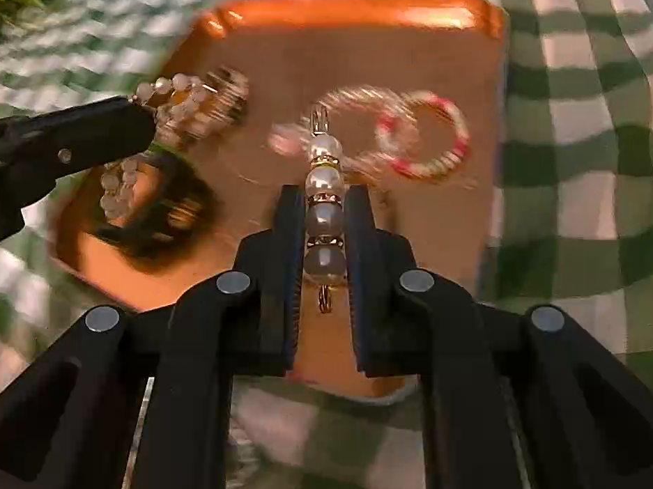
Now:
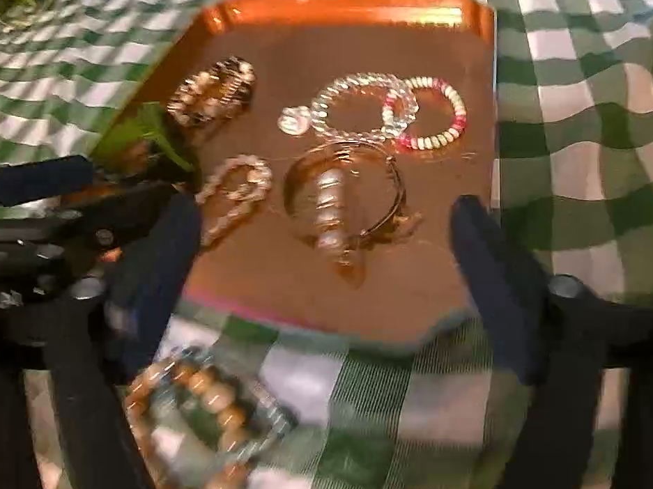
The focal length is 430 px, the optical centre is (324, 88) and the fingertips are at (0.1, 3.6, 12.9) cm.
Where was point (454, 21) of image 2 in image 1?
[462, 24]
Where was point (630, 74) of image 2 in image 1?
out of view
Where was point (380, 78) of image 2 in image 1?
[377, 93]
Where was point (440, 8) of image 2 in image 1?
[448, 10]
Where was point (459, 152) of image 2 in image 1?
[459, 181]
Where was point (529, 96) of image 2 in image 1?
[541, 113]
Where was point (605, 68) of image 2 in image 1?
[626, 80]
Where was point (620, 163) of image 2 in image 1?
[637, 194]
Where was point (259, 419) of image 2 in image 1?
[232, 456]
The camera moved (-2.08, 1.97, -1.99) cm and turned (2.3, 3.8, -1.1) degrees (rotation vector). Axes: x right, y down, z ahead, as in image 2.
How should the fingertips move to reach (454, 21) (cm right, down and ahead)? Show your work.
In image 1: (462, 24)
Lens distortion: small
Corrected for the turn = (462, 24) rotated by (-2.3, -3.8, 1.1) degrees = (432, 45)
Shift in y = 45 - 21 = 24 px
Pixels from centre = 45 - 88 = -43 px
Depth = (focal length * move down - pixels from centre * move ahead) / shift = (430 * 1.97 - (-43) * (-1.99)) / 24 = (847.1 - 85.57) / 24 = 761.53 / 24 = 31.7 cm
Right of the camera: about 9.9 cm
Down from the camera: about -5.2 cm
From the fingertips = (right, down, depth) - fingertips = (9.9, -5.2, 31.7) - (0.1, 3.6, 12.9) = (9.8, -8.8, 18.8) cm
Between the fingers? no
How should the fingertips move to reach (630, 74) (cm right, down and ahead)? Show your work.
In image 1: out of view, so can't triangulate
Estimated depth: about 21.3 cm
Right of the camera: about 18.6 cm
Down from the camera: about -0.8 cm
From the fingertips = (right, down, depth) - fingertips = (18.6, -0.8, 21.3) - (0.1, 3.6, 12.9) = (18.5, -4.4, 8.4) cm
Between the fingers? no
